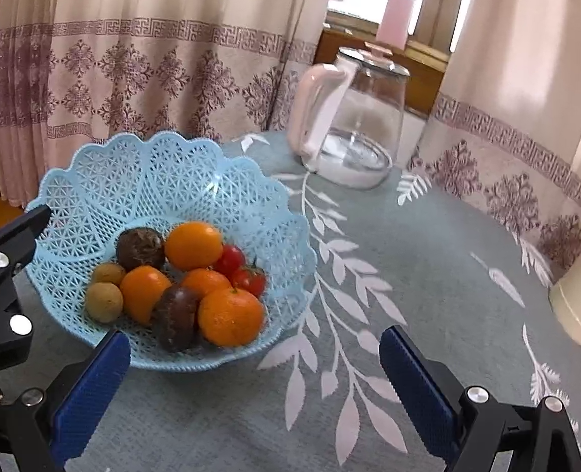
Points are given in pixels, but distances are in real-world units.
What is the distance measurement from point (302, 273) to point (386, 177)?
34.1cm

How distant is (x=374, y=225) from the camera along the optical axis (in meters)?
0.379

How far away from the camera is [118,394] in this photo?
0.494 feet

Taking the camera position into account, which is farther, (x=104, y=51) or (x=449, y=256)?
(x=104, y=51)

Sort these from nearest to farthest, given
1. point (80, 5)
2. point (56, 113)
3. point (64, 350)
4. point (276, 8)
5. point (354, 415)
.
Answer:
point (64, 350)
point (354, 415)
point (276, 8)
point (80, 5)
point (56, 113)

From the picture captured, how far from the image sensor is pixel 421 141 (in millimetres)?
547

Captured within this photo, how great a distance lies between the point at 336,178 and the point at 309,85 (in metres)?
0.144

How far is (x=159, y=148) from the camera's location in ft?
0.867

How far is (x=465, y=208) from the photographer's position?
0.504 meters

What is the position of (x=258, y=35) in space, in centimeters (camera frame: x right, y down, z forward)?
(-5.5, -41.1, 54.3)

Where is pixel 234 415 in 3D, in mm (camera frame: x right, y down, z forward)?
(-32, 111, 167)

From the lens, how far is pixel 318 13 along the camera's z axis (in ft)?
1.714

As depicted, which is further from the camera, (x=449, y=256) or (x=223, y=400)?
(x=449, y=256)

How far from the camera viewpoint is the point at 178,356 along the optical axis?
0.167m

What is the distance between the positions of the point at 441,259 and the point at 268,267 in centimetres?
23.4

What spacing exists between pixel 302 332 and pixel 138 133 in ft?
2.383

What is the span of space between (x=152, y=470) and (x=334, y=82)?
430mm

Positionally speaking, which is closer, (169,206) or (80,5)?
(169,206)

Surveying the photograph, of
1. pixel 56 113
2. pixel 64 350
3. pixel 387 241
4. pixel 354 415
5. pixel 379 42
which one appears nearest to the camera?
pixel 64 350

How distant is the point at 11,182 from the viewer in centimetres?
102.7

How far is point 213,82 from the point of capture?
634 mm

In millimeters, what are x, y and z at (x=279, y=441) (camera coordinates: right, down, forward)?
(-4, 126, 161)
